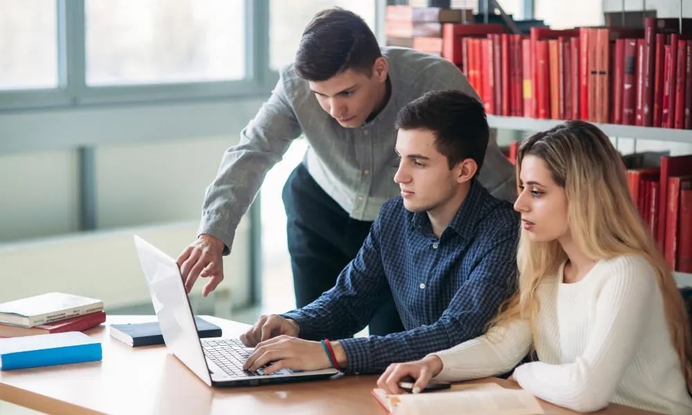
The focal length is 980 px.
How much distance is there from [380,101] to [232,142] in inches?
80.8

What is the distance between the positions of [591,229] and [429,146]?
0.42 meters

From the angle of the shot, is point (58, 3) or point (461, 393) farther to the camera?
point (58, 3)

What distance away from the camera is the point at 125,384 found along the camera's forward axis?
1.72 metres

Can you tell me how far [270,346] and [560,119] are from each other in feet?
5.27

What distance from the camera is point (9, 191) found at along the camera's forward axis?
3617mm

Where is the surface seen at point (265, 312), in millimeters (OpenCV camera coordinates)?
(-369, 480, 4488)

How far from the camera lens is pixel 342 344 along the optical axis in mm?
1778

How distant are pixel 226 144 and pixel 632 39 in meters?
2.10

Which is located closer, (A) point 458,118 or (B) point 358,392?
(B) point 358,392

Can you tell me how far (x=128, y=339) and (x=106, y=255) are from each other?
1.76 m

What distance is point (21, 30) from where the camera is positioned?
3660 millimetres

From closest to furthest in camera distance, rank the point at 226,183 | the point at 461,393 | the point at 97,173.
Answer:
the point at 461,393, the point at 226,183, the point at 97,173

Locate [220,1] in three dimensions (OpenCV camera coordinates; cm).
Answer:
(-56, -91, 435)

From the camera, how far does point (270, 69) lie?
4508mm

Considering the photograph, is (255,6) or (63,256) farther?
(255,6)

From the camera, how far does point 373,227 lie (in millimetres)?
2215

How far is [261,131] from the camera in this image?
2.55 metres

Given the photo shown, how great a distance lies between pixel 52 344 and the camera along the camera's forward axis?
1.87 metres

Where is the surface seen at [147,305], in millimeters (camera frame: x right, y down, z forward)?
(-814, 402, 4023)

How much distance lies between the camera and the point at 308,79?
220 cm

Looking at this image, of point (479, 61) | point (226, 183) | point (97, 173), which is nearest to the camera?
point (226, 183)

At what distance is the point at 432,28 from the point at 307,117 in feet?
3.30
